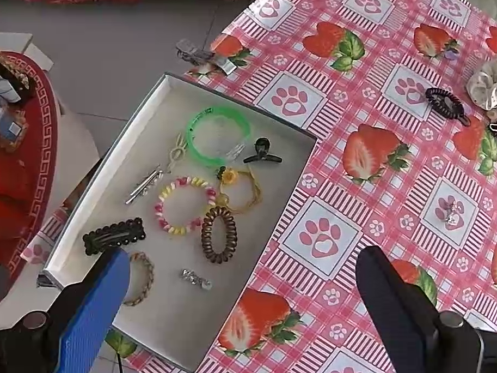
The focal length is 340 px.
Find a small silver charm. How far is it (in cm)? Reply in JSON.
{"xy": [191, 276], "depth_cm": 35.0}
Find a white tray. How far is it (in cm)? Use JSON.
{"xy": [179, 320], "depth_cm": 33.3}
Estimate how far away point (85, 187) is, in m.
0.379
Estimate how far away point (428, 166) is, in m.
0.386
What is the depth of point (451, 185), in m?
0.376
